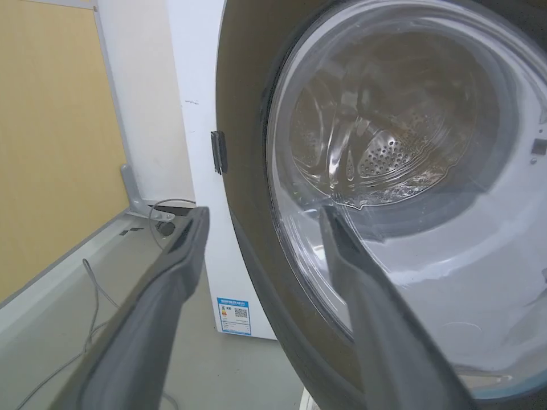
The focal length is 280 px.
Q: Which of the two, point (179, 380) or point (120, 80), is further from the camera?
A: point (120, 80)
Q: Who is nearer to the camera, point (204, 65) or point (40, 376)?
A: point (204, 65)
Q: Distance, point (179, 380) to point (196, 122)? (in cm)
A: 52.9
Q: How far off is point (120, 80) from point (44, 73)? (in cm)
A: 25.1
